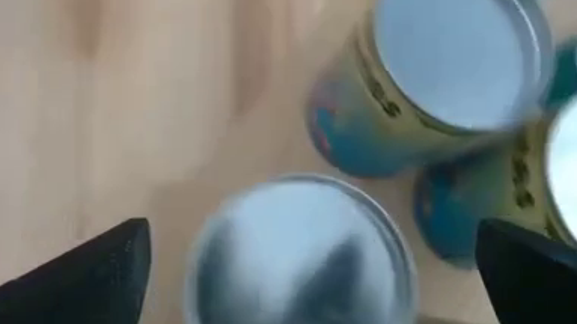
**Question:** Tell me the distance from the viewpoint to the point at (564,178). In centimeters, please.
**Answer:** 16.7 centimeters

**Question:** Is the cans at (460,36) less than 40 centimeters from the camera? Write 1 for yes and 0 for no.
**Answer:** 1

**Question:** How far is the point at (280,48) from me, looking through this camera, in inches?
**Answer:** 16.6 inches

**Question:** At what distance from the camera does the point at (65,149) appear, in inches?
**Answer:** 14.6 inches

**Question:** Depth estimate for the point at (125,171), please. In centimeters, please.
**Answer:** 37.6 centimeters

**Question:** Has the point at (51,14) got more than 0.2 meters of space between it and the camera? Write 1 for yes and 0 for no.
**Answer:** 1

